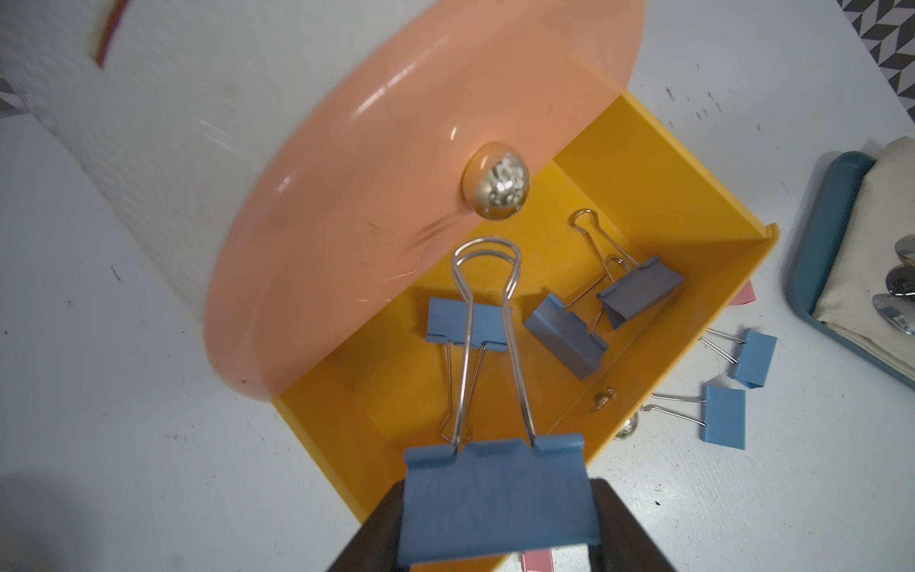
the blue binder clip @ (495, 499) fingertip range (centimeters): 0.6
